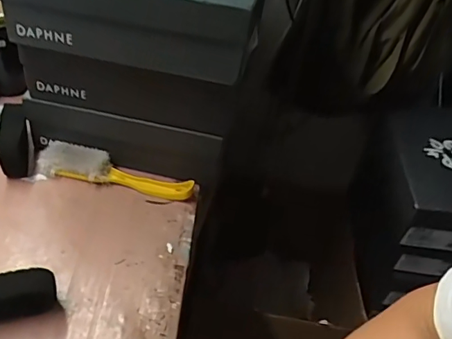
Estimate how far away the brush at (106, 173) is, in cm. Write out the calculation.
Edges: (38, 155), (196, 188)
True size across the line of sight ~ 24.5 cm
Size in the image = sqrt((196 - 38)**2 + (188 - 155)**2) = 161 px
Focal length ~ 480 px
Depth = focal length * true size / size in the image = 480 * 24.5 / 161 = 73.0 cm
